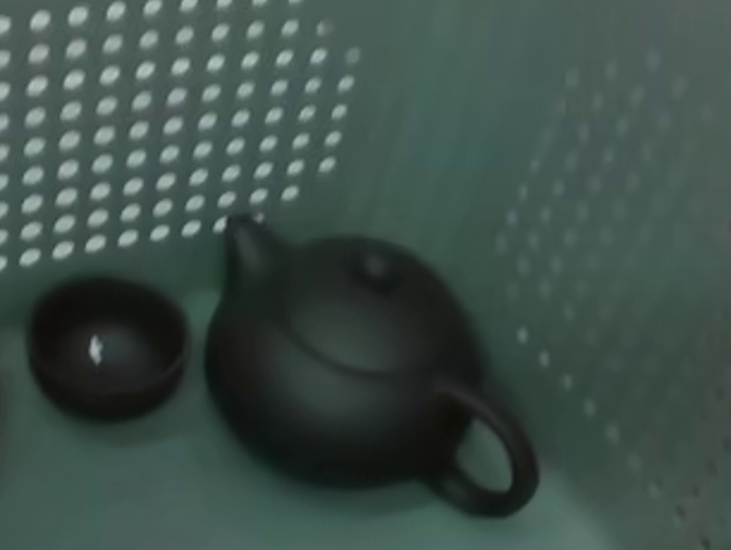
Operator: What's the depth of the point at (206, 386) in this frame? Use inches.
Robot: 17
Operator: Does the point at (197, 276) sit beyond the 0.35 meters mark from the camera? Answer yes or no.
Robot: yes
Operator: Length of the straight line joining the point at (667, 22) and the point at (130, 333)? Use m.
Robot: 0.17
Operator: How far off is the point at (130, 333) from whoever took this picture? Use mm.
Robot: 422
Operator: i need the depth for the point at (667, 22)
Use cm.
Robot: 36
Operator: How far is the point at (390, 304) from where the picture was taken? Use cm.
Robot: 42
